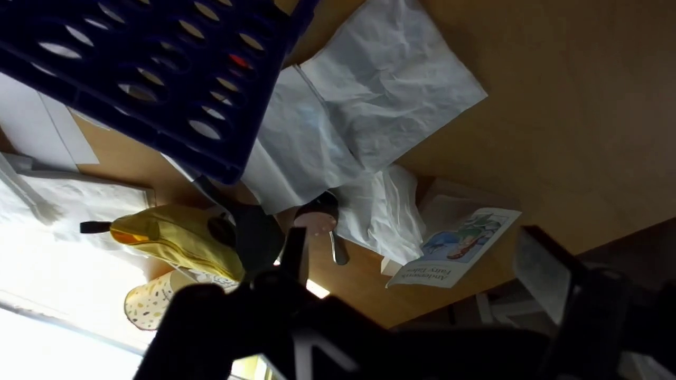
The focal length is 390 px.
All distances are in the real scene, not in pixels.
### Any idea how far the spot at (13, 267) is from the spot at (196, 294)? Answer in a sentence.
Measured point to point, the spot at (13, 267) and the spot at (196, 294) are 80.1 centimetres apart.

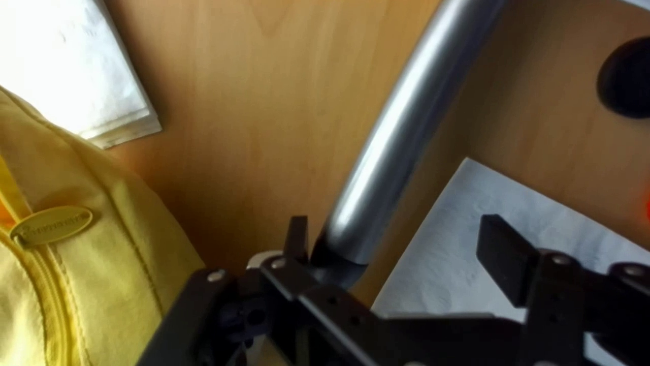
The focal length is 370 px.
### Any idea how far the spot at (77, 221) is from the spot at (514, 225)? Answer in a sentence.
Measured point to point, the spot at (77, 221) and the spot at (514, 225) are 18.5 centimetres apart.

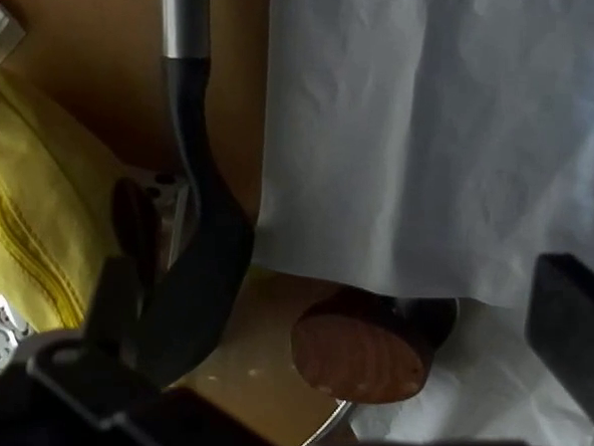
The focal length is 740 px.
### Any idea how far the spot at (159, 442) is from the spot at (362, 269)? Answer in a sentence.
Measured point to point, the spot at (159, 442) and the spot at (362, 269) are 26.5 centimetres apart.

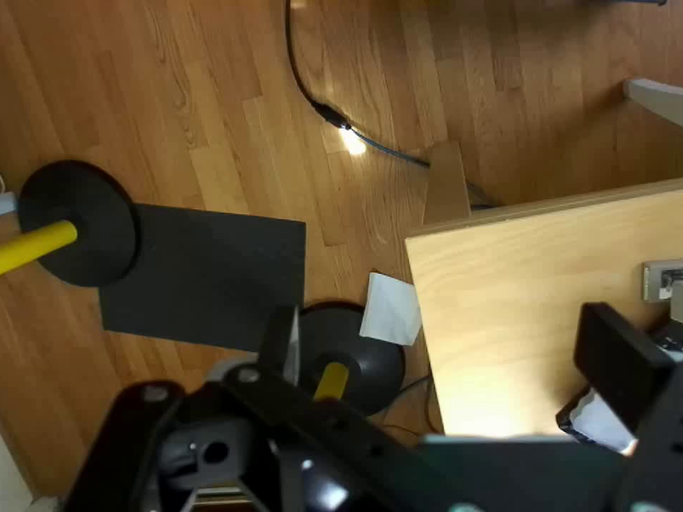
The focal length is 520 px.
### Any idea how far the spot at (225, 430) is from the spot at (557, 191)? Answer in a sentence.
Measured point to point, the spot at (225, 430) and the spot at (557, 191) are 138.3 centimetres apart.

